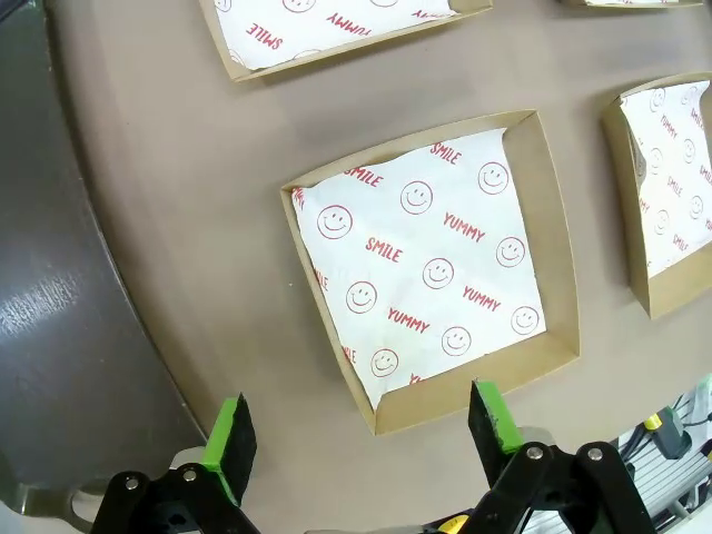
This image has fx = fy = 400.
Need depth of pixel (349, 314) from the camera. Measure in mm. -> 214
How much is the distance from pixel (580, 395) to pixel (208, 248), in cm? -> 27.1
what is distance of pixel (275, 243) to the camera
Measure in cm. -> 21.1
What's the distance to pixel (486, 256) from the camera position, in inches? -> 8.8
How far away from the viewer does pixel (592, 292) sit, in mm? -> 236
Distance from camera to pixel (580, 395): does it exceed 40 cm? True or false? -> False.
